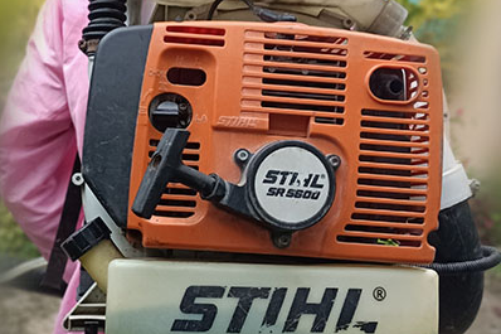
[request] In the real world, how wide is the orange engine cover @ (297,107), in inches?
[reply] 12.2 in.
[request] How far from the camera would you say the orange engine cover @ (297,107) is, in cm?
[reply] 79.7 cm.
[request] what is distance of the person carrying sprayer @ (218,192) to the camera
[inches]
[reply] 30.4 in.
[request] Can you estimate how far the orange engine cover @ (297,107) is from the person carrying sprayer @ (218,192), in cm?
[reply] 12.1 cm.
